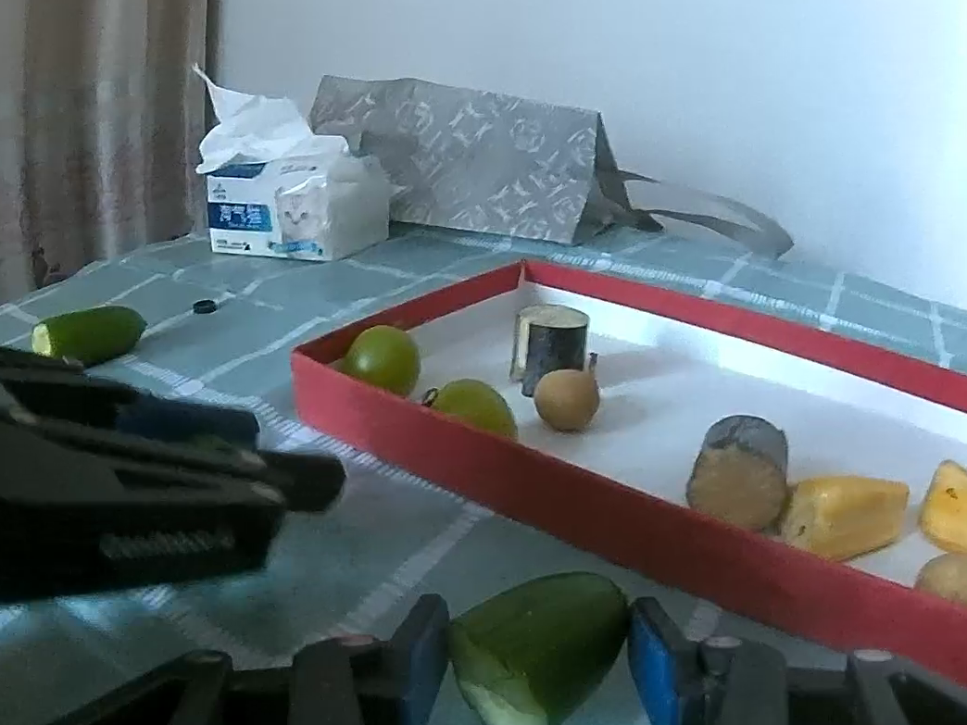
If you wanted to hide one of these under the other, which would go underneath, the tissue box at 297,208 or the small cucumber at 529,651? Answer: the small cucumber
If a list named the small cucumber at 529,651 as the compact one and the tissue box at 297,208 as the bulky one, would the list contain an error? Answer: no
